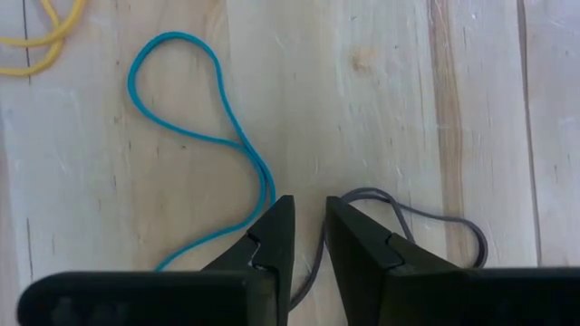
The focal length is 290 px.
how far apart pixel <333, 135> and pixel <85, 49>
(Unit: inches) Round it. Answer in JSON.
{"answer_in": 4}
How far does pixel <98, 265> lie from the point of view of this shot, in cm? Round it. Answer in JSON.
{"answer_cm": 12}
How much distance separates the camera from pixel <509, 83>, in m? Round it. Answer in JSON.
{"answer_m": 0.13}
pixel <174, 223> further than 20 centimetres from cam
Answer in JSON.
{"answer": false}
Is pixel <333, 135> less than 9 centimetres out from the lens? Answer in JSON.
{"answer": false}
